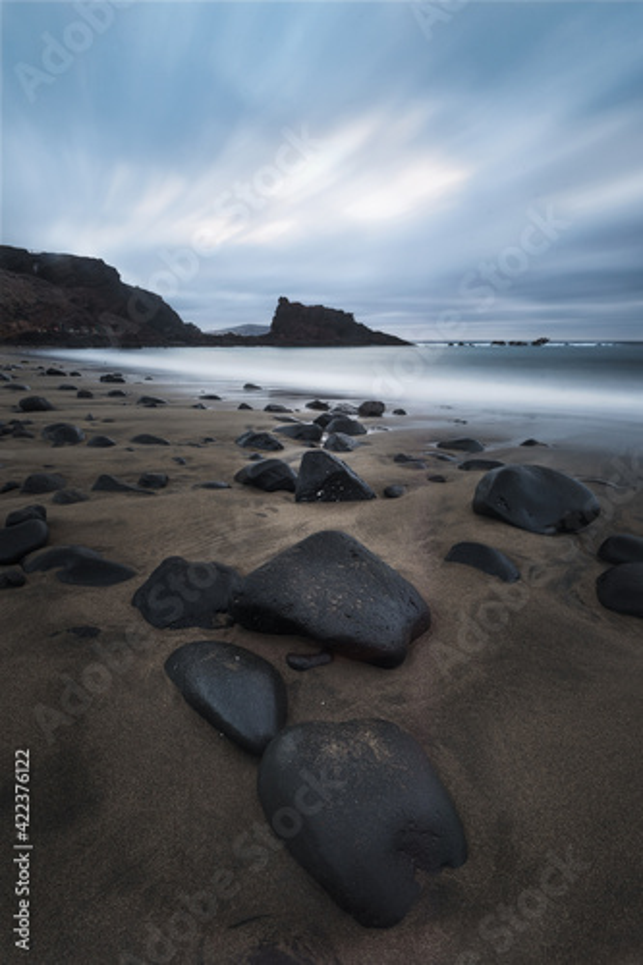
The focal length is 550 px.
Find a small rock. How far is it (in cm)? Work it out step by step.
Location: (232, 691)
Opposite edges: (178, 649), (280, 728)
Apparent span = √((280 − 178)² + (728 − 649)²) = 129 px
Real span ≈ 28.4 cm
Distance = focal length × real span / apparent span = 550 × 28.4 / 129 = 121.1 cm
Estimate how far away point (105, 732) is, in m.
1.164
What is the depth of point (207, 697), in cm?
120.3
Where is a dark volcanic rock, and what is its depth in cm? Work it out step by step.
Location: (360, 813)
Opposite edges: (286, 728), (419, 892)
Apparent span = √((419 − 286)² + (892 − 728)²) = 211 px
Real span ≈ 37.7 cm
Distance = focal length × real span / apparent span = 550 × 37.7 / 211 = 98.3 cm
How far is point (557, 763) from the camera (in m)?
1.133
